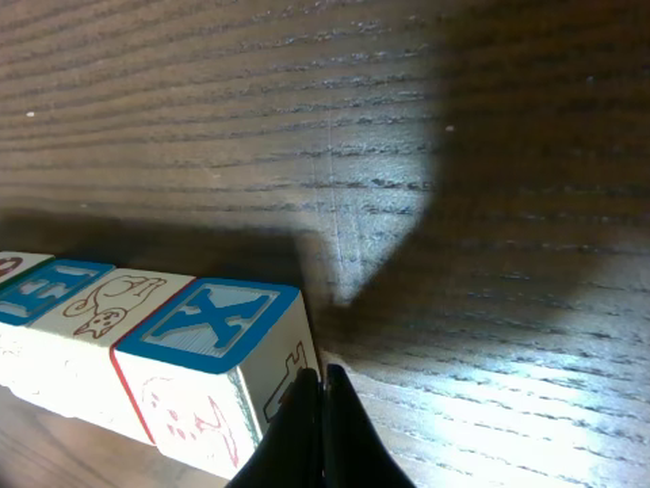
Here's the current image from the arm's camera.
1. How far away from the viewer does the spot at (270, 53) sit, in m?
Looks like 0.075 meters.
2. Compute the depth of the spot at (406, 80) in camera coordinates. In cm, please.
I'd say 6.8 centimeters.
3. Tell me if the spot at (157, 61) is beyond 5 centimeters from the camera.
yes
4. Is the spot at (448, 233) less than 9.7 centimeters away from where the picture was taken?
yes
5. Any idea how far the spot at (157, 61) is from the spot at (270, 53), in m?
Roughly 0.026 meters.
